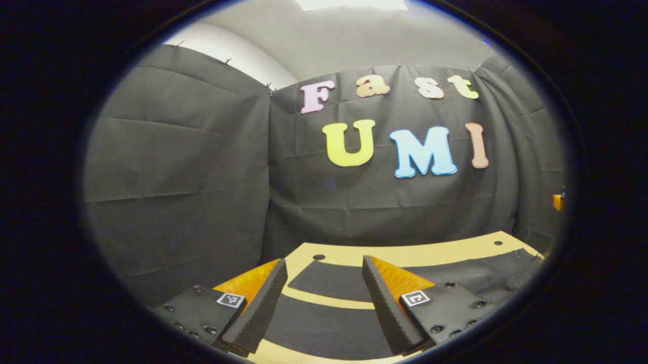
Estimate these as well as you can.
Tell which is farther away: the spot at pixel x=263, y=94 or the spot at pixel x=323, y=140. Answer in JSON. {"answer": "spot at pixel x=263, y=94"}
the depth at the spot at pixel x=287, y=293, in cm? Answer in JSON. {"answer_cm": 39.6}
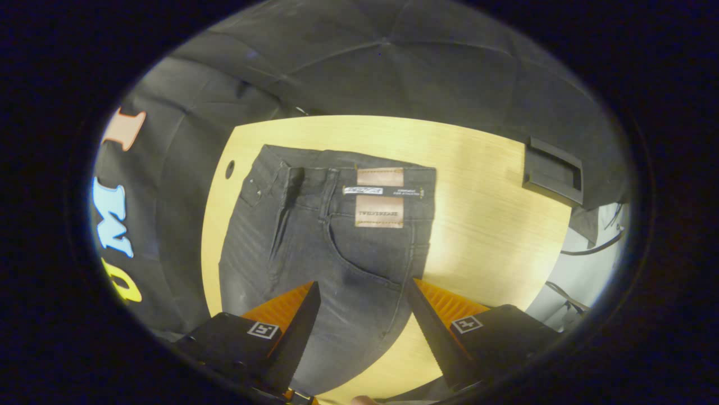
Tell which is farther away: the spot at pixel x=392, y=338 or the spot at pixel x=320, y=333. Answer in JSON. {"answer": "spot at pixel x=320, y=333"}
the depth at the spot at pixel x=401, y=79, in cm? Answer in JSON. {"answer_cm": 33.7}
